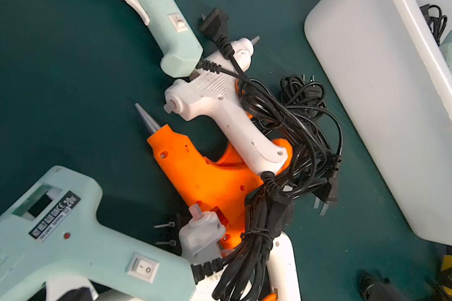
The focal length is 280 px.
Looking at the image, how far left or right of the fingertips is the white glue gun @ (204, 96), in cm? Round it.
Left 2 centimeters
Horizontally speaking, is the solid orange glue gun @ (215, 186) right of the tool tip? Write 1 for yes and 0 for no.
0
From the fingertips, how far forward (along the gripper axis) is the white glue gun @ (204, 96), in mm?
142 millimeters
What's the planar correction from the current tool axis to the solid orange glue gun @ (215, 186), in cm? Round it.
Left 1 centimeter / down 4 centimeters
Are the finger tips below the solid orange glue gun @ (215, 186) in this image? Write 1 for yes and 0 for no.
1
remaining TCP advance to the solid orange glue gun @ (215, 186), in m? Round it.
0.11 meters
